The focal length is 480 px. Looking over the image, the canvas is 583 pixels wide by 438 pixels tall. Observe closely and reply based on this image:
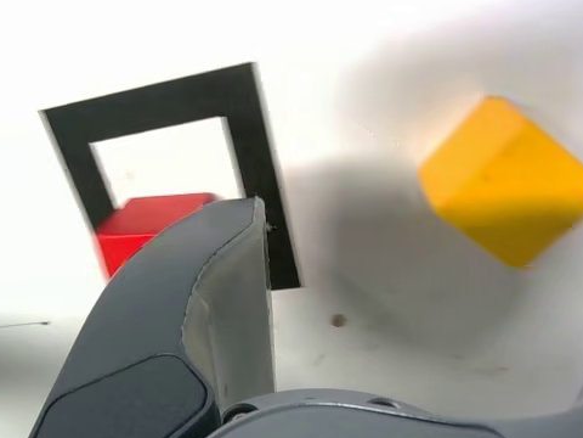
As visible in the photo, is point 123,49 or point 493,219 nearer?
point 493,219

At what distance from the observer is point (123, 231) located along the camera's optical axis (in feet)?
0.607

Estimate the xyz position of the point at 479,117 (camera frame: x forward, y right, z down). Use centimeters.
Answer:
(18.3, 6.9, -3.7)

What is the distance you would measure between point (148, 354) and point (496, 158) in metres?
0.128

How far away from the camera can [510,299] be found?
0.227 m

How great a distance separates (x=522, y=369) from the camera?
0.801 ft

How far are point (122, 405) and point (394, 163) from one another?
0.160 meters

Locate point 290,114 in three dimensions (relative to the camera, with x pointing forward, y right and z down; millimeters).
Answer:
(196, -1, -42)

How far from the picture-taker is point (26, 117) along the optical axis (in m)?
0.204

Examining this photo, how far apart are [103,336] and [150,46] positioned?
0.471ft

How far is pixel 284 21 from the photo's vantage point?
18.1cm

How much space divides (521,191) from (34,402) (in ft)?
0.979

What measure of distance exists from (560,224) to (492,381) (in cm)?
11.9

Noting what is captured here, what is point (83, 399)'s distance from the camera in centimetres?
6.6

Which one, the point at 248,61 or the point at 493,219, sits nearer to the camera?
the point at 493,219

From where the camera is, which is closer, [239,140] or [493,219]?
[493,219]

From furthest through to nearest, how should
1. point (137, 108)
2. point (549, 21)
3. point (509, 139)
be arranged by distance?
point (137, 108) → point (549, 21) → point (509, 139)

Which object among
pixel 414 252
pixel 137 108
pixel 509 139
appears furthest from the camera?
pixel 414 252

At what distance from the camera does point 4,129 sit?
0.207 m

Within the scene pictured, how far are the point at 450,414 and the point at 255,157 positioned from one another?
0.585 ft

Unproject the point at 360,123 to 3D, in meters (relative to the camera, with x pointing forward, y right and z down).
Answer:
(0.196, 0.027, -0.038)

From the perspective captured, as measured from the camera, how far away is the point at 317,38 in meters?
0.183

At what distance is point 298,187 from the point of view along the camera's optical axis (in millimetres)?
210
